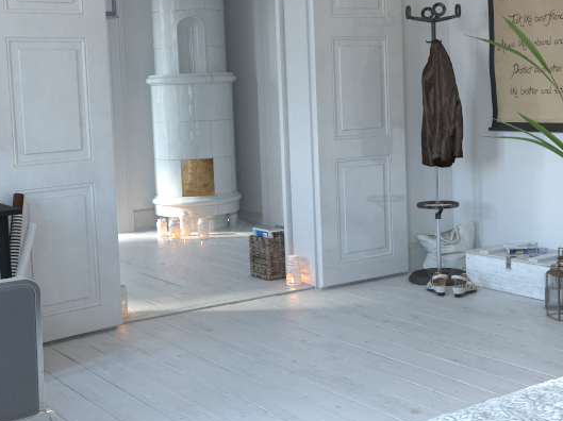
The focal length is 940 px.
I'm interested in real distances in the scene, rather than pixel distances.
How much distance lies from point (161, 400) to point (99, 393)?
0.29 meters

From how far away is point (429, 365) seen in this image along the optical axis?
4.07 m

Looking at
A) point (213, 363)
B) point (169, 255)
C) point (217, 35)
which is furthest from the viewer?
point (217, 35)

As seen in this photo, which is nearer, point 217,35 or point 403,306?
point 403,306

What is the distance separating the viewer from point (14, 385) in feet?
7.45

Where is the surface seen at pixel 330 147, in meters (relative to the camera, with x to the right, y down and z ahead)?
(0.29, -0.37, 5.53)

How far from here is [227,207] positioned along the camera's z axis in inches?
317

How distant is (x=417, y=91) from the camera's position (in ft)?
19.6

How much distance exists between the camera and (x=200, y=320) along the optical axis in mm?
5000

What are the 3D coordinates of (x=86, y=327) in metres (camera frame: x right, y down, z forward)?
(-0.97, 0.59, 4.76)

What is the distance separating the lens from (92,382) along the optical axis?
158 inches

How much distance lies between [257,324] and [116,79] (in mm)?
3811

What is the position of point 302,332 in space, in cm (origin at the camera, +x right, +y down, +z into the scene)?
(11, 60, 469)

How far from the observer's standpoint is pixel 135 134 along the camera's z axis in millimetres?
8220

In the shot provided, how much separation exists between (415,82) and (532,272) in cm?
149

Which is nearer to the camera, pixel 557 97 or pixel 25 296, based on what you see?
pixel 25 296

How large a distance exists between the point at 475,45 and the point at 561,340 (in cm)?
227

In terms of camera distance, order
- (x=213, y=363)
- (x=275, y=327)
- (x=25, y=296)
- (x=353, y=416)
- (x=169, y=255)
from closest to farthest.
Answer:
(x=25, y=296)
(x=353, y=416)
(x=213, y=363)
(x=275, y=327)
(x=169, y=255)

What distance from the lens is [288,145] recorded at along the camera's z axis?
579 centimetres

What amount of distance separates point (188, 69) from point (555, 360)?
475 centimetres

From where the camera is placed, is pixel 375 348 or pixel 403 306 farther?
pixel 403 306

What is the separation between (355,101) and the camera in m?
5.60

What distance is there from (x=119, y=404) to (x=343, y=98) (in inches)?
99.1
